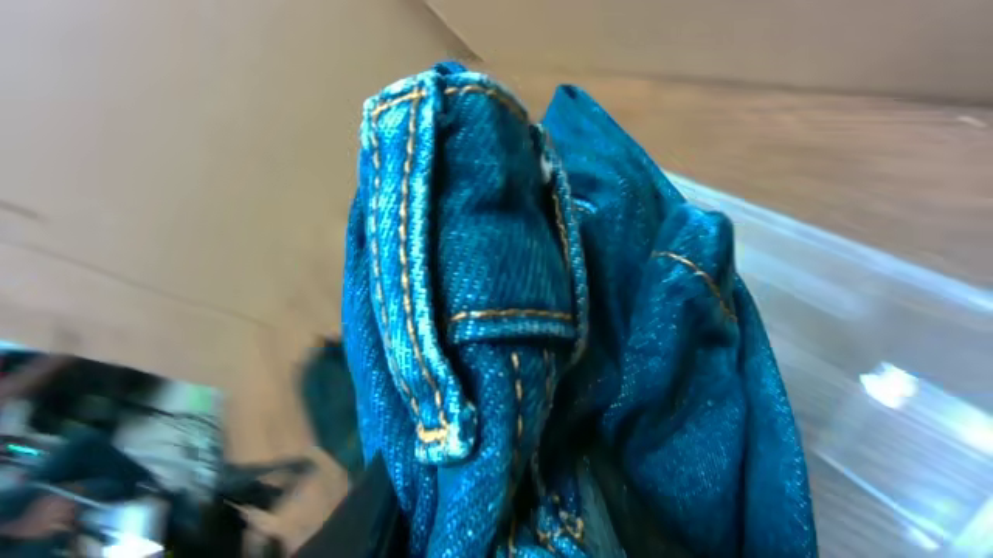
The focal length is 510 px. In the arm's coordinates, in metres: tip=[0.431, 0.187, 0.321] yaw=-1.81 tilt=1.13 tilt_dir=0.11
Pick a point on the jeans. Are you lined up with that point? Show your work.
Jeans: at (522, 304)
Where the gripper would land if it went straight down: (491, 461)
Error right in the image ~ 0.026 m
Error up in the image ~ 0.011 m
Image right, in the arm's axes = (cos(yaw), sin(yaw)) = (cos(-1.81), sin(-1.81)) = (-0.237, -0.972)
Image up, in the arm's axes = (-sin(yaw), cos(yaw)) = (0.972, -0.237)
Move = error right * image right + error up * image up = 0.026 * (-0.237, -0.972) + 0.011 * (0.972, -0.237) = (0.005, -0.028) m
Goal = tip + move = (0.431, 0.187) + (0.005, -0.028) = (0.436, 0.159) m
Length of the move = sqrt(0.005**2 + (-0.028)**2) = 0.028 m
Lined up (within 0.02 m)? 0.028 >= 0.02, so no
